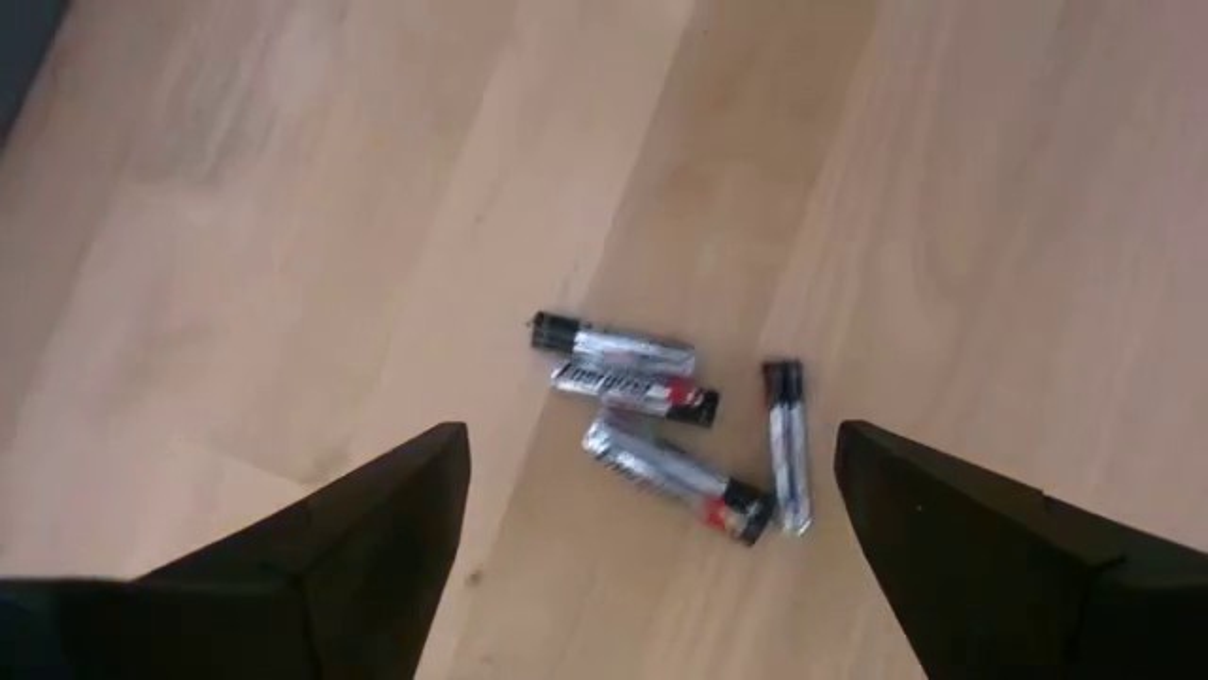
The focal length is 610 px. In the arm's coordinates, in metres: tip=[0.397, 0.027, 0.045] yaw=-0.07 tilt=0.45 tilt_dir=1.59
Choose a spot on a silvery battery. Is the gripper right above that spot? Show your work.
Silvery battery: pixel (731, 507)
Where the gripper would land: (658, 439)
Error right in the picture ≈ 0.017 m
Error up in the picture ≈ -0.017 m
Picture right, in the arm's axes = (cos(yaw), sin(yaw)) = (cos(-0.07), sin(-0.07)) = (0.998, -0.070)
Picture up, in the arm's axes = (-sin(yaw), cos(yaw)) = (0.070, 0.998)
Move = error right × picture right + error up × picture up = 0.017 × (0.998, -0.070) + (-0.017) × (0.070, 0.998) = (0.016, -0.018) m
Goal = tip + move = (0.397, 0.027) + (0.016, -0.018) = (0.413, 0.009) m
Distance to move = √(0.016² + (-0.018)²) = 0.024 m
Lined up (within 0.02 m)? 0.024 ≥ 0.02, so no
